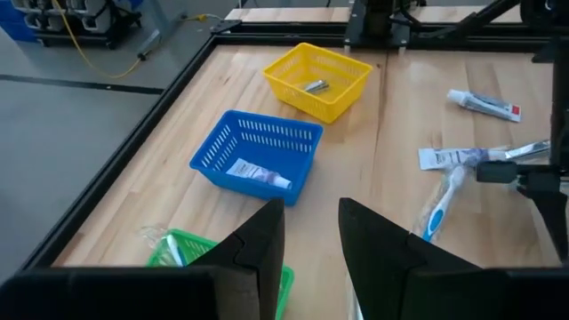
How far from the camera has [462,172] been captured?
366 millimetres

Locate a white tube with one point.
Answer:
(258,174)

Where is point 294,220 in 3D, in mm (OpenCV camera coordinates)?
(10, 74, 369)

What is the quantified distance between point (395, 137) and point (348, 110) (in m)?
0.092

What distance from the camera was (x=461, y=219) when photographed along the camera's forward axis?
1.118ft

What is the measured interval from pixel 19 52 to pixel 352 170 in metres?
3.779

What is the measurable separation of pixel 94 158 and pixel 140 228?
5.452 ft

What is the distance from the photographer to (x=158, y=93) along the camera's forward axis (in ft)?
6.834

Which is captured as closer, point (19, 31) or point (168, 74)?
point (168, 74)

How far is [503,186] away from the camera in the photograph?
361 mm

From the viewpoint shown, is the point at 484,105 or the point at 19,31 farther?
the point at 19,31

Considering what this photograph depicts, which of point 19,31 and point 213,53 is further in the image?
point 19,31

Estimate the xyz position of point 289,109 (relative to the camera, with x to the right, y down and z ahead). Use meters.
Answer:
(0.005, -0.092, 0.503)

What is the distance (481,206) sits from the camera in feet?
1.141

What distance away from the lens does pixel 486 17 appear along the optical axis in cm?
49.2

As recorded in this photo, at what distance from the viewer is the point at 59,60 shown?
2.619 m

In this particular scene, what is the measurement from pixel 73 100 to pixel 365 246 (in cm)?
271.9

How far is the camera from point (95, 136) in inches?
73.67
